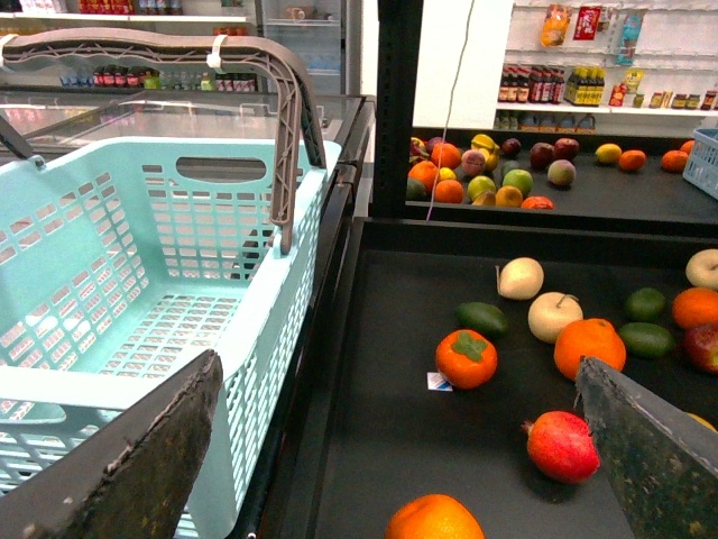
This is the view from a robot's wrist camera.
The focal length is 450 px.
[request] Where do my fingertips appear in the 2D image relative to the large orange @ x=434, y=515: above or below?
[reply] above
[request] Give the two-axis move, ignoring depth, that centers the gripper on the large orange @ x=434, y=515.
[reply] right by 0.061 m and down by 0.326 m
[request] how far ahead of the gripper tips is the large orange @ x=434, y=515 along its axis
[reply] approximately 0.165 m
